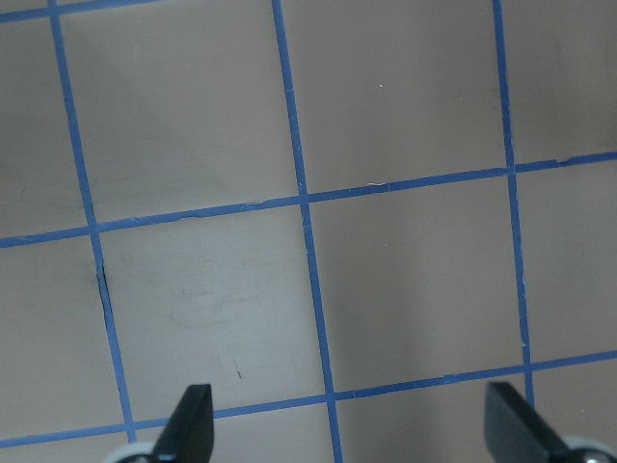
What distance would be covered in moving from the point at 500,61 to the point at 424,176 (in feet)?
0.50

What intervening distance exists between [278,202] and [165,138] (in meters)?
0.14

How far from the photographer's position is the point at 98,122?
492 mm

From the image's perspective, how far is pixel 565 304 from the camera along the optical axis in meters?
0.53

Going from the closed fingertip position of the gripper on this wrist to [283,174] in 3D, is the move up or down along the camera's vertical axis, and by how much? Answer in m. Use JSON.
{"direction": "up", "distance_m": 0.122}

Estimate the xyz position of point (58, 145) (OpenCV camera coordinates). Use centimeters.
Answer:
(-28.2, -9.5, 49.3)

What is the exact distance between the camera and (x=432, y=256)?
0.52 m

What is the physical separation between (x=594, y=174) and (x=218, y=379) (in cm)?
49.9

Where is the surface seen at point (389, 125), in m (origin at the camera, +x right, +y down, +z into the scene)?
(0.087, -0.118, 0.502)

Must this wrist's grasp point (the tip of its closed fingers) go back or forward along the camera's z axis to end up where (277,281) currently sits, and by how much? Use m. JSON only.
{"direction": "forward", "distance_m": 0.355}

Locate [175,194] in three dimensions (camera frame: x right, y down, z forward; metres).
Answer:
(-0.154, -0.041, 0.502)

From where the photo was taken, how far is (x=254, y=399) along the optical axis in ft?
1.73

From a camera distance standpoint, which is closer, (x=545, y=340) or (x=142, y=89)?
(x=142, y=89)

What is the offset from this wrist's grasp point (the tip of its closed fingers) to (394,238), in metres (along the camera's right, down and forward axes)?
(0.083, -0.049, 0.354)

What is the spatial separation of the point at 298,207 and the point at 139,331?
23.3 centimetres

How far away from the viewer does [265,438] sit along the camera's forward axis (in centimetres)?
53.3

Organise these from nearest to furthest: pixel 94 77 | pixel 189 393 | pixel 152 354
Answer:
1. pixel 189 393
2. pixel 94 77
3. pixel 152 354

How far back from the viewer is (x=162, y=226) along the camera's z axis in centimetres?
50.5

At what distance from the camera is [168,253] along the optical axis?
0.51 m

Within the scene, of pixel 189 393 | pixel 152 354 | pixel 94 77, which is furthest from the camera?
pixel 152 354

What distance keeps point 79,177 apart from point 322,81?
0.954 ft

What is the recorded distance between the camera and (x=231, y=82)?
49.3 centimetres

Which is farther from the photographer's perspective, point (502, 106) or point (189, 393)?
point (502, 106)

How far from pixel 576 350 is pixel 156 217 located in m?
0.52

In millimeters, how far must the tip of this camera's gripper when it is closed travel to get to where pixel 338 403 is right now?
400

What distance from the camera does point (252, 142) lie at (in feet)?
1.64

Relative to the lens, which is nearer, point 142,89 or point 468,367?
point 142,89
